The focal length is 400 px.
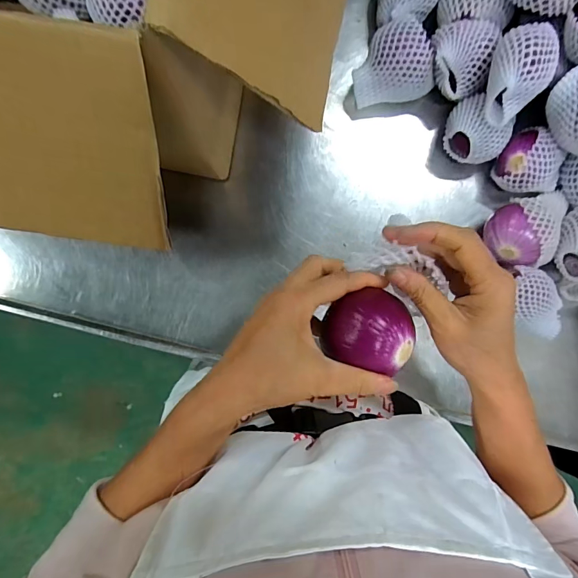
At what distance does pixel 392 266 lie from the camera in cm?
27.1

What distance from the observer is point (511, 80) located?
0.406 metres

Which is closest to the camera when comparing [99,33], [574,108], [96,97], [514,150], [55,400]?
[99,33]

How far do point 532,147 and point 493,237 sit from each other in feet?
0.351

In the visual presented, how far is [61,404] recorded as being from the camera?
1.375 m

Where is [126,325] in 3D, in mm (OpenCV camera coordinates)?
(-203, 49, 518)

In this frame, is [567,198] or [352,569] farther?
[567,198]

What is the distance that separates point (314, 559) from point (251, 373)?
11.0cm

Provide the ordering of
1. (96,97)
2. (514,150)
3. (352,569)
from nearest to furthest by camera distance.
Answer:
(352,569), (96,97), (514,150)

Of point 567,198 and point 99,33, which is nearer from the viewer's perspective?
point 99,33

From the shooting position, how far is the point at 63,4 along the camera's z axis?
464 mm

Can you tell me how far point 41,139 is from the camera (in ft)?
0.980

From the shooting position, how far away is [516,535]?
198 mm

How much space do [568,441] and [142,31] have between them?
25.40 inches

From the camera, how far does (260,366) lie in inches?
9.88

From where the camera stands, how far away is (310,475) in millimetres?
232

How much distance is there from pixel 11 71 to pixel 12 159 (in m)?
0.063

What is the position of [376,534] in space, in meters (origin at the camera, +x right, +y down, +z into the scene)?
(0.044, 0.123, 0.184)

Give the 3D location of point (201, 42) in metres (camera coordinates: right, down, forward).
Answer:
(-0.053, -0.152, 0.268)

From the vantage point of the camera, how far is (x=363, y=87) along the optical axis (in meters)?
0.489

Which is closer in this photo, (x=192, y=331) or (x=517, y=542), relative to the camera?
(x=517, y=542)

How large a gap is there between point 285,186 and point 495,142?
0.256 meters

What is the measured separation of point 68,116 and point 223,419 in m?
0.224
